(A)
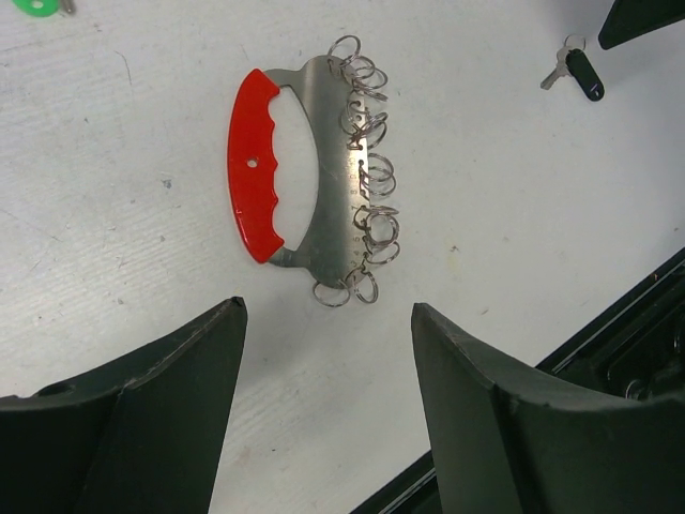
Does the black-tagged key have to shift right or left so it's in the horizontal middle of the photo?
left
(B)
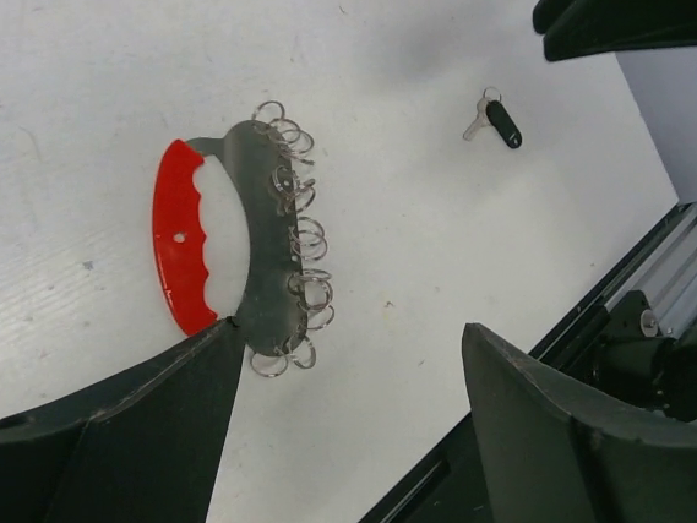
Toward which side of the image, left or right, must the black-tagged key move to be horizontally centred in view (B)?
left
